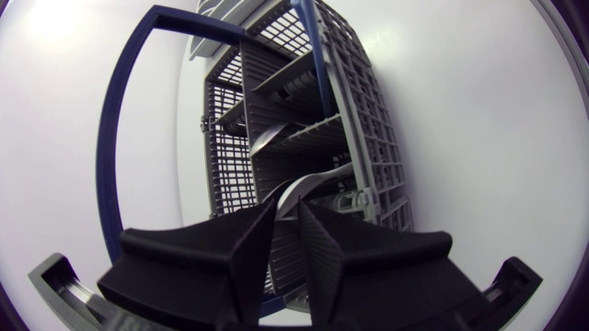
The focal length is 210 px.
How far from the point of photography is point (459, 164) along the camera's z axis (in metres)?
0.138

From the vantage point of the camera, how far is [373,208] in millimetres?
85

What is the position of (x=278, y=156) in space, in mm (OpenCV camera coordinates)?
(-6, 5, 159)

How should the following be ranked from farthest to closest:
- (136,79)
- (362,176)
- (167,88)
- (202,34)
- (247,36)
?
1. (167,88)
2. (136,79)
3. (247,36)
4. (202,34)
5. (362,176)

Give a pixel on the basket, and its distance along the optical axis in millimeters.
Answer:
[340, 102], 99 millimeters

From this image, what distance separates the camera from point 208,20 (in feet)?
0.454

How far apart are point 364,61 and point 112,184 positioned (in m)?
0.192

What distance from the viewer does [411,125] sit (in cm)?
17.4

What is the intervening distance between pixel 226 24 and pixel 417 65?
186mm

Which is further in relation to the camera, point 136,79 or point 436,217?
point 136,79

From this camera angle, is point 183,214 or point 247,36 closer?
point 247,36

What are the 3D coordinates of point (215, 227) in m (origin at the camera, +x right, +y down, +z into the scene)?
(-0.021, 0.024, 0.058)

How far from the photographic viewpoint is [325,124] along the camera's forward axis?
0.116 m

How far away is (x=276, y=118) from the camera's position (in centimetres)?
16.9

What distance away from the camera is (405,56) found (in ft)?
0.578

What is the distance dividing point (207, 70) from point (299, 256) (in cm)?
51.5

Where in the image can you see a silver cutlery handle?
(296, 188)

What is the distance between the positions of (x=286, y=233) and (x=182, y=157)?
541 mm

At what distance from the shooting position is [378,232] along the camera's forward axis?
2.03 inches
